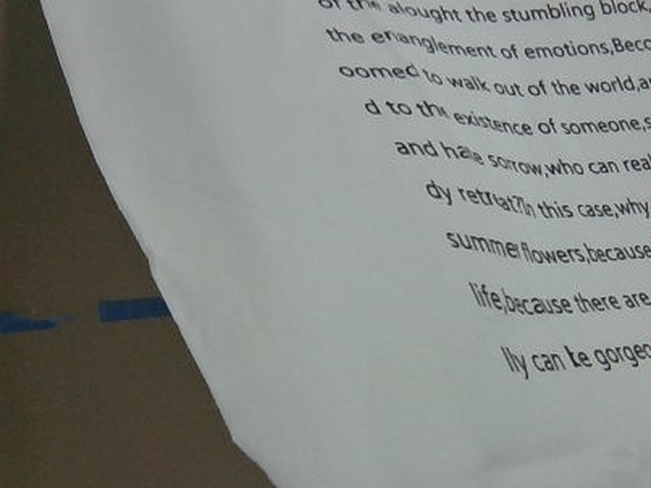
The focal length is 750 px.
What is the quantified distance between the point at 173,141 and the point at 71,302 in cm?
11.1

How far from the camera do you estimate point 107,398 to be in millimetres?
360

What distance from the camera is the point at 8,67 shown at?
34.5cm

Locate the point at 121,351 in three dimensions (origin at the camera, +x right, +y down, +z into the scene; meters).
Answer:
(-0.097, 0.051, 0.362)

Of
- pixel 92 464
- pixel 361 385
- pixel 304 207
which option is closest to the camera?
pixel 361 385

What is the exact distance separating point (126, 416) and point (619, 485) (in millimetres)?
223

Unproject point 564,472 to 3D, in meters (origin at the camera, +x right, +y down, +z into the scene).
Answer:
(0.084, 0.080, 0.259)

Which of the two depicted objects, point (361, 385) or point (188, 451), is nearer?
point (361, 385)

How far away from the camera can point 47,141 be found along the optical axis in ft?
1.15

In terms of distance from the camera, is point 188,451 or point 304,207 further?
point 188,451

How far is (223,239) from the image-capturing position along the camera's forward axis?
27.8cm

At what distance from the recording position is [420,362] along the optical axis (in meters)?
0.27

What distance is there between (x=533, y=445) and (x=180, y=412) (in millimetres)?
179

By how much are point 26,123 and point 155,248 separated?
12.1 centimetres

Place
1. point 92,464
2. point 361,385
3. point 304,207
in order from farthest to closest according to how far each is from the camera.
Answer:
point 92,464 → point 304,207 → point 361,385

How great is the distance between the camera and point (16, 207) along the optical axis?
35.1 centimetres

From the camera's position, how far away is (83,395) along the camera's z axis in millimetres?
357

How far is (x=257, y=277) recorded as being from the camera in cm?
27.3

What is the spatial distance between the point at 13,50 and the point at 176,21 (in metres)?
0.08

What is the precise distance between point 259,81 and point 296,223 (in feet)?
0.22

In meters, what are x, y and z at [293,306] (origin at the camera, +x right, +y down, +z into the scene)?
(-0.012, 0.022, 0.269)

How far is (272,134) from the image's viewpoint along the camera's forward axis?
30.0 centimetres
